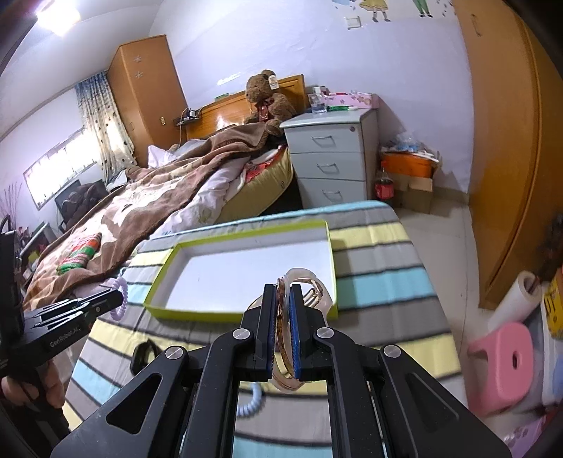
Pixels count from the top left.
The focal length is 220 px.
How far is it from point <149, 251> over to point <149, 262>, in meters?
0.053 meters.

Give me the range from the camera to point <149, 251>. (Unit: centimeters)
46.2 centimeters.

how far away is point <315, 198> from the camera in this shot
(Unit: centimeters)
116.9 centimeters.

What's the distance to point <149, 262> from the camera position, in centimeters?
42.2 centimeters.

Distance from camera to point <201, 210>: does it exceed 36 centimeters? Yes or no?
Yes.

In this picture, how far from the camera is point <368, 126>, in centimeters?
89.9 centimeters.

